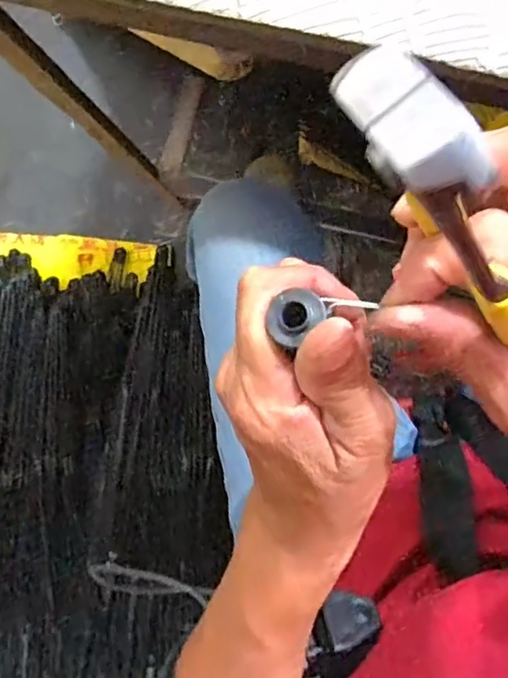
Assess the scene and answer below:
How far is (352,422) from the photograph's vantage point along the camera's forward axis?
8.07 inches

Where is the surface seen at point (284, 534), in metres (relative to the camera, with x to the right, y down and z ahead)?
(0.013, 0.069, 0.242)

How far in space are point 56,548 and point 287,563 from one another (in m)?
0.817

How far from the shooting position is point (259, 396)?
0.201m

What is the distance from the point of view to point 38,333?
0.986 meters

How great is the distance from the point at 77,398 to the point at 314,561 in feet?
2.622

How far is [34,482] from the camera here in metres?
0.988

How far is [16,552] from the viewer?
1001 mm

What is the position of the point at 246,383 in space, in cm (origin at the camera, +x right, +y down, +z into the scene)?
(-0.1, 1.2, 20.2)

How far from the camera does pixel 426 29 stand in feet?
0.945

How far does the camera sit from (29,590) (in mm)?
996

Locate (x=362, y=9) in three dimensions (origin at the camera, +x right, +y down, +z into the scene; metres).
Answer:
(0.058, -0.176, 0.291)

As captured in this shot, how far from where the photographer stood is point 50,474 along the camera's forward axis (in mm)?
980

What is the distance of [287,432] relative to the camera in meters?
0.204
